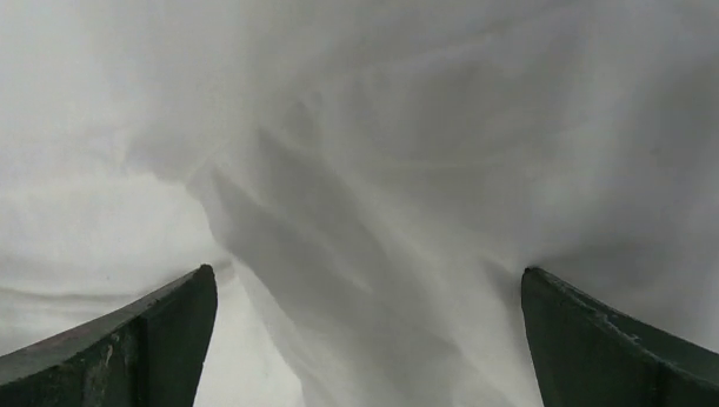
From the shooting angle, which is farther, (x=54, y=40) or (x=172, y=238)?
(x=172, y=238)

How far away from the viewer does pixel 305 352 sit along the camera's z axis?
7.84 inches

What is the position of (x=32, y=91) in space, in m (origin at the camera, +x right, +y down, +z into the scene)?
(-0.127, -0.044, 0.202)

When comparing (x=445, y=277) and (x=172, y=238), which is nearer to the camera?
(x=445, y=277)

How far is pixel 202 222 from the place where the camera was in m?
0.199

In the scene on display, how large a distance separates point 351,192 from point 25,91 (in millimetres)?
140

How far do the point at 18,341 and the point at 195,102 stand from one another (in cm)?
24.5

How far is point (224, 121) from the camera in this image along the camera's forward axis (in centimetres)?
17.1

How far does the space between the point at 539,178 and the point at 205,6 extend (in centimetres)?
10.9

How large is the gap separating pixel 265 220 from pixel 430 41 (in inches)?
3.35

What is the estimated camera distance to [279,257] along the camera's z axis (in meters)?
0.186

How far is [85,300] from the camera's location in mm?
263

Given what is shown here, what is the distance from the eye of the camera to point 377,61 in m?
0.141

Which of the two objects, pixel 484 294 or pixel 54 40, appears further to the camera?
pixel 54 40

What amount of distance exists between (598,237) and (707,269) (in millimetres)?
29

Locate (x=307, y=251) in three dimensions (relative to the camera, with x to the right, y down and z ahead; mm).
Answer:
(-18, 17, 180)

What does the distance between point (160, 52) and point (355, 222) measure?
8.5 centimetres

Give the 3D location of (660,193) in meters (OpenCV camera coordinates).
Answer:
(0.077, -0.003, 0.126)

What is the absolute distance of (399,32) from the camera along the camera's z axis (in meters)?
0.134

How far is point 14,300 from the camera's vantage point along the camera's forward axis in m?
0.294

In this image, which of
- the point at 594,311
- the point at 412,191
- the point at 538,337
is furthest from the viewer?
the point at 412,191

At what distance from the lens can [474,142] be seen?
13.9cm

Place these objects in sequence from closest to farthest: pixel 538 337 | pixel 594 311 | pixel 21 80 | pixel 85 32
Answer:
pixel 594 311 < pixel 538 337 < pixel 85 32 < pixel 21 80
